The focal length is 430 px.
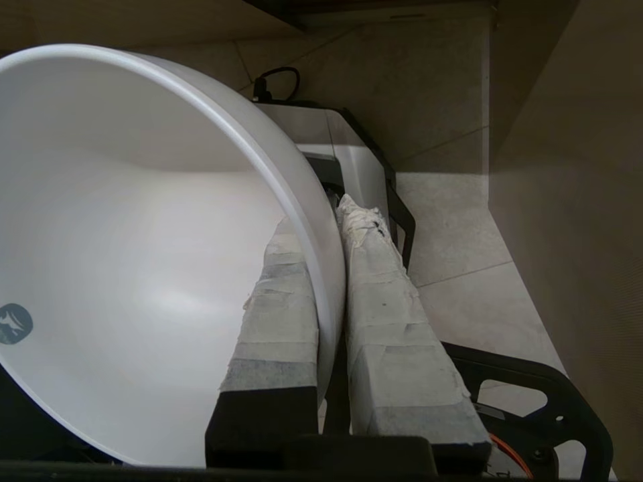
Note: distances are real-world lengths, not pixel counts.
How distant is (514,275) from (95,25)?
108.1 cm

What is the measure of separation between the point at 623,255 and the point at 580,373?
5.74 inches

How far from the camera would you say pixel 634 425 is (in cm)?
30.1

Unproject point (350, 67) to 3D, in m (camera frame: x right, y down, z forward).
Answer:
(0.068, -0.418, 1.048)

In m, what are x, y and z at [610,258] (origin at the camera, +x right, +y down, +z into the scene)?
(0.209, 0.013, 0.327)

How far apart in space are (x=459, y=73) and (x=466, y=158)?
193mm

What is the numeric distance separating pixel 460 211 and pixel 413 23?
453 millimetres

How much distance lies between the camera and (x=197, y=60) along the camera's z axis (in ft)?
3.666

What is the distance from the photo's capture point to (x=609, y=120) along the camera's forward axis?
1.042 ft

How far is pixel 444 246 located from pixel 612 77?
82.7 cm

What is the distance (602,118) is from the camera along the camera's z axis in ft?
1.084

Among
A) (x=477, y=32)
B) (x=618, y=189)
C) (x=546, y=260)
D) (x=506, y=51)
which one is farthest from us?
(x=477, y=32)

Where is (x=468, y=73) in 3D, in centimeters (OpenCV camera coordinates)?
(33.0, -37.9, 99.9)

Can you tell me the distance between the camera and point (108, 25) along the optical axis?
2.605 ft

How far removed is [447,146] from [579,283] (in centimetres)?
70.9

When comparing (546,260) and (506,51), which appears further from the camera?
(506,51)

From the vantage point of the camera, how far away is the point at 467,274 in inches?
44.41

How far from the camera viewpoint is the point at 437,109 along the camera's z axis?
40.71 inches

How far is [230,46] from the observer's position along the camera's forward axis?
42.99 inches

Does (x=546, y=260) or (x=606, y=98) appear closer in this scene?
(x=606, y=98)

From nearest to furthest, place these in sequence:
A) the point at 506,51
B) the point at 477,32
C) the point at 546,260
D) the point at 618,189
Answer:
the point at 618,189, the point at 546,260, the point at 506,51, the point at 477,32

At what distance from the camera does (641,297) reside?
28.2 cm
